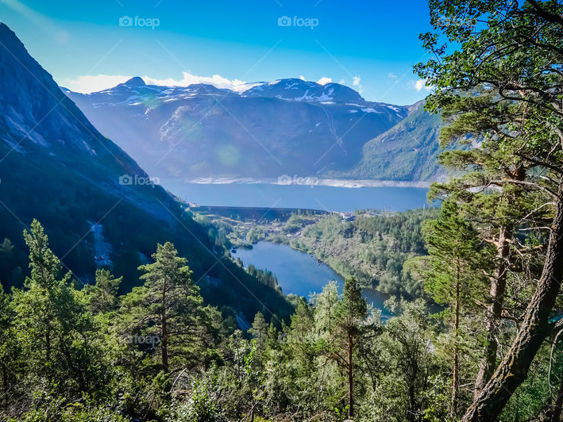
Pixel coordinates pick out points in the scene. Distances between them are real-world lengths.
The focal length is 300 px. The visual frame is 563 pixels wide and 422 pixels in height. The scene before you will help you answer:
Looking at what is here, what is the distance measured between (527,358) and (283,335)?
108ft

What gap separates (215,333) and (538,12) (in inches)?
1419

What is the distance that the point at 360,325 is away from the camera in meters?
15.9

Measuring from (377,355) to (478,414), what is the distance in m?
14.2

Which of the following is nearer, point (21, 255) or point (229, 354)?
point (229, 354)

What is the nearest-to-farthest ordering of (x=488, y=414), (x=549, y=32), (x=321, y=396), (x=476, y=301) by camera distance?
(x=549, y=32) < (x=488, y=414) < (x=476, y=301) < (x=321, y=396)

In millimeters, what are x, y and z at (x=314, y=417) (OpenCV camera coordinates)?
(884, 5593, 8444)

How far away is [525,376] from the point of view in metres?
5.52

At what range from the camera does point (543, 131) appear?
5.71 m

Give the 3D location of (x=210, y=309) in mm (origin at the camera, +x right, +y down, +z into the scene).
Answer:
(-10247, 14041, 43780)

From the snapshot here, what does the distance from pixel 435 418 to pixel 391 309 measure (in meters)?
20.6

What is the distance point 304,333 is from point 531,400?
819 inches

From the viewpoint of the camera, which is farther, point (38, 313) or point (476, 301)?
point (38, 313)

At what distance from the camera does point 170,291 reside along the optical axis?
1845 centimetres

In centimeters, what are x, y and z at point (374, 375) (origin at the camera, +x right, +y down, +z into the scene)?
(553, 975, 1835)

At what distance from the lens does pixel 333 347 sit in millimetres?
16018

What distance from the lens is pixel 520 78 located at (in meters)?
5.63

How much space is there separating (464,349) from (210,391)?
28.8 ft

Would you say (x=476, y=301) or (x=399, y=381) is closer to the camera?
(x=476, y=301)

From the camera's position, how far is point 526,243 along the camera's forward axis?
1114cm

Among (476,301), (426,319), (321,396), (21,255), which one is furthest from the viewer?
(21,255)

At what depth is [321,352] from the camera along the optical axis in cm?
1835

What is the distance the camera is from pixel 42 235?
23040 mm
